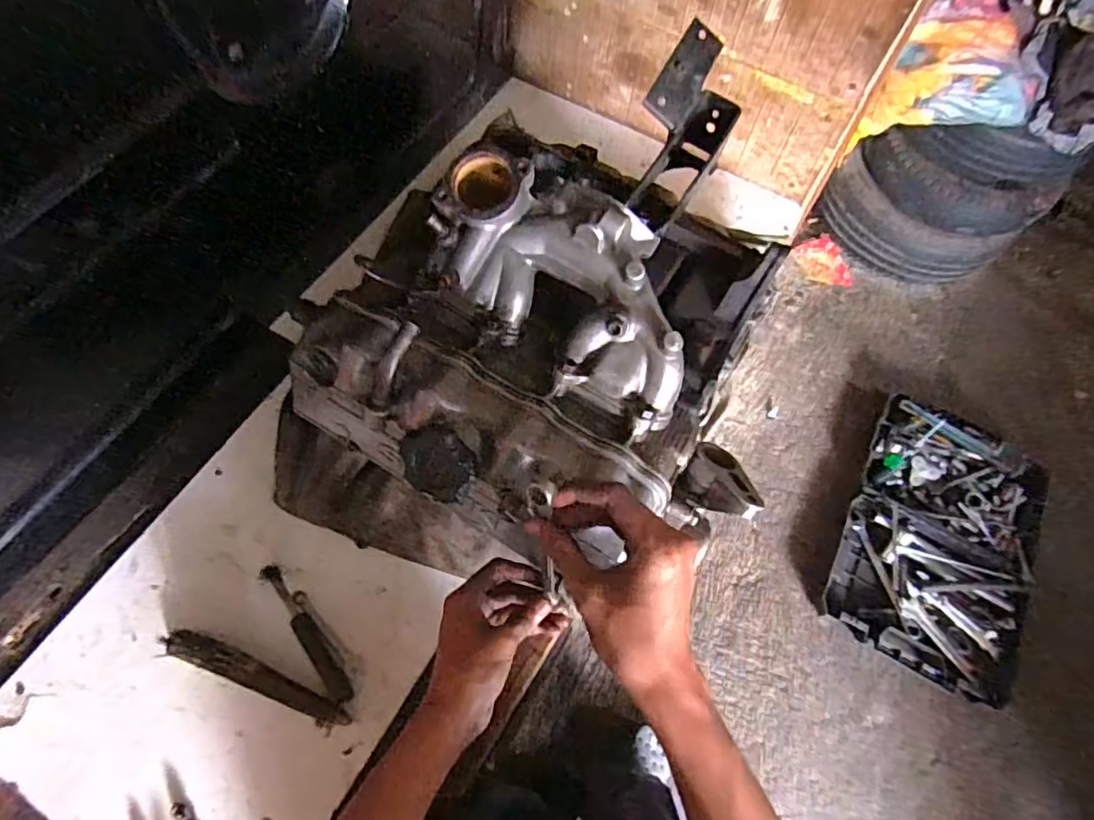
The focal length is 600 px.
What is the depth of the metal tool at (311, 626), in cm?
65.8
